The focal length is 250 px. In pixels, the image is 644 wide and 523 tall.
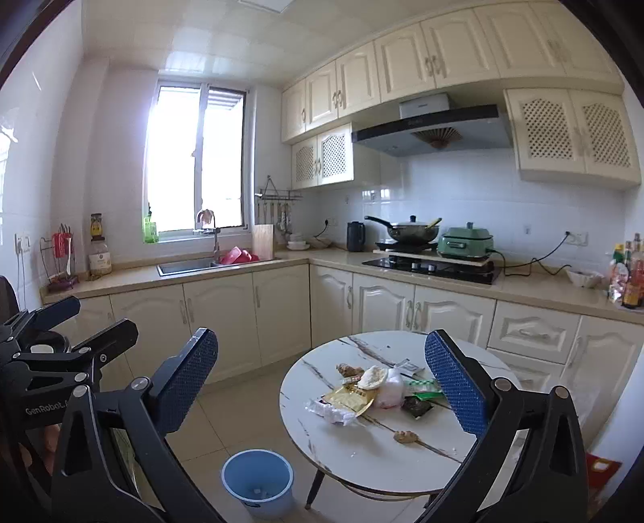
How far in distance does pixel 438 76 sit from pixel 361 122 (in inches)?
27.66

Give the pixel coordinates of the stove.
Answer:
[402,264]

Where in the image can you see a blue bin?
(258, 479)

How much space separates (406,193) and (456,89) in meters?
0.844

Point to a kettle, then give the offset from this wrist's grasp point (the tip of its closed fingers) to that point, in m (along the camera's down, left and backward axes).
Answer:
(356, 236), offset (-0.204, -0.282, -1.724)

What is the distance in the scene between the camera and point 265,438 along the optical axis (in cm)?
98.3

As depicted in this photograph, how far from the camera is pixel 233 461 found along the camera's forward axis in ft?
1.987

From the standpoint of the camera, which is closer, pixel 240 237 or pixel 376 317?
pixel 376 317

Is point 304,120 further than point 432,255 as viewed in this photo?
Yes

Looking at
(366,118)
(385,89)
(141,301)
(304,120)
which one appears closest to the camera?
(141,301)

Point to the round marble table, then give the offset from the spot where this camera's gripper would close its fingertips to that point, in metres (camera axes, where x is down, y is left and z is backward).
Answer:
(362, 447), offset (0.260, -0.068, -0.176)

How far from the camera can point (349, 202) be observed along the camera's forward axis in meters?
2.049

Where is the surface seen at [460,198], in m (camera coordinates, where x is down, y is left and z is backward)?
(-0.369, -0.868, -1.323)

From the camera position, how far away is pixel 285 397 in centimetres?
43.9

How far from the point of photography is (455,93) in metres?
0.901

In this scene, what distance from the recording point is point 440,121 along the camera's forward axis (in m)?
0.909

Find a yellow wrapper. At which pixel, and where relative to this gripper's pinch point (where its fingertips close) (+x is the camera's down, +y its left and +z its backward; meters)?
(352, 398), offset (0.230, -0.063, -0.288)

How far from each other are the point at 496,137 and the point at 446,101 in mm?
320

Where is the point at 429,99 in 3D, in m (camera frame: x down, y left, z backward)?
(-0.818, -0.565, -0.988)

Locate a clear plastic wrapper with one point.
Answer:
[328,410]

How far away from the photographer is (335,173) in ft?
5.661

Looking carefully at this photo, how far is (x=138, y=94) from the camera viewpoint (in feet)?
3.820

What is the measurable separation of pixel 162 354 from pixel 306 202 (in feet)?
5.612
